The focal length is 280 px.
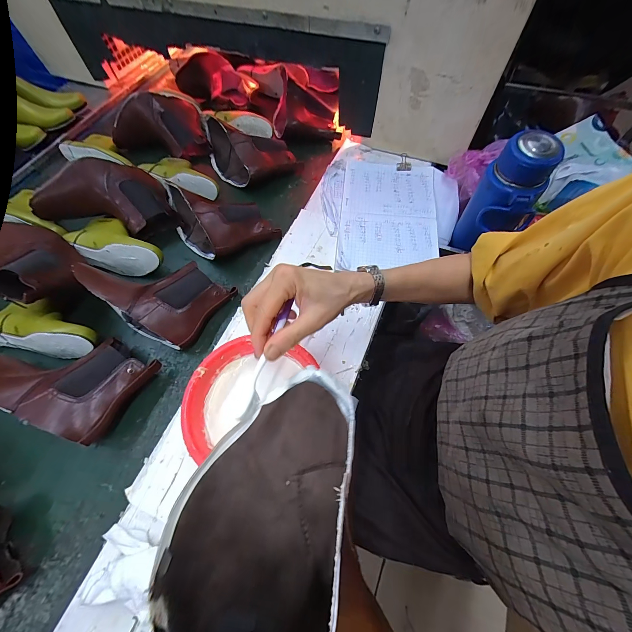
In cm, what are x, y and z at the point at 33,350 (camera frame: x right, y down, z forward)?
(-52.6, 6.4, 52.0)

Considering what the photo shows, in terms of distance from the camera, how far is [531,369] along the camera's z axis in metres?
0.198

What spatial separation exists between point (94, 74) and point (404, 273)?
1.191 meters

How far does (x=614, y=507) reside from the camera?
13.2 cm

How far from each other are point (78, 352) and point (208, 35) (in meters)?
0.786

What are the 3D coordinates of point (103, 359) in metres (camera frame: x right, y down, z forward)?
(-0.346, 0.070, 0.454)

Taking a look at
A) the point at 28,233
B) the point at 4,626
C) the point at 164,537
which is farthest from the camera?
the point at 28,233

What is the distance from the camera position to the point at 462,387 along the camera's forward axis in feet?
0.910

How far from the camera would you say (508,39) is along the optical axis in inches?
18.41

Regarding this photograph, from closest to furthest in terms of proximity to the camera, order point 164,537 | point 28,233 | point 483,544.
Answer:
point 164,537
point 483,544
point 28,233

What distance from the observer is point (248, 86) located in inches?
32.79

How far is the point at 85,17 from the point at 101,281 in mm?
814

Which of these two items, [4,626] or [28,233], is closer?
[4,626]

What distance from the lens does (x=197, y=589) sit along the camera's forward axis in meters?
0.172

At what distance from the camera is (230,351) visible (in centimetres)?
41.6

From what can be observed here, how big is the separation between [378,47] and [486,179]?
35.5 cm

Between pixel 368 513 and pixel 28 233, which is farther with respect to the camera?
pixel 28 233

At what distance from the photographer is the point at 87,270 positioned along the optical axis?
0.495 metres

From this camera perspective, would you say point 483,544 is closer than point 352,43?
Yes

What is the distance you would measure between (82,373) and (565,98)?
55.28 inches

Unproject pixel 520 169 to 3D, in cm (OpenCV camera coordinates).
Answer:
(32.3, -23.1, 44.1)

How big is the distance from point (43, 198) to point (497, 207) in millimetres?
880

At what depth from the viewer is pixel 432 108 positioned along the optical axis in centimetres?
59.2
